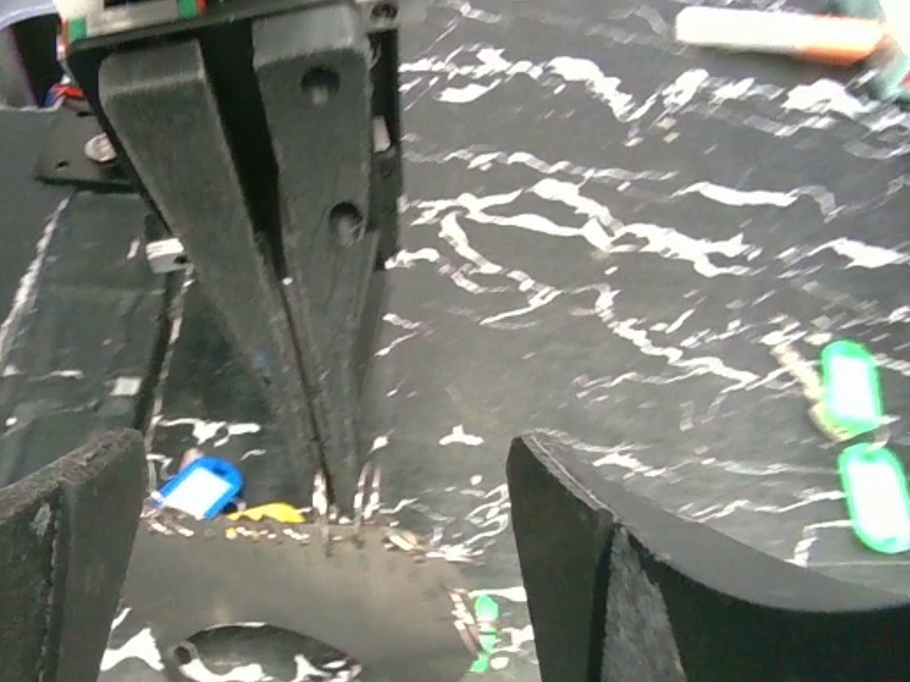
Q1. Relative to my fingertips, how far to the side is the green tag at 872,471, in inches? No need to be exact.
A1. 9 inches to the right

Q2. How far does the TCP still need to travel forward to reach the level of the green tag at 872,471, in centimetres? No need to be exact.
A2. 8 centimetres

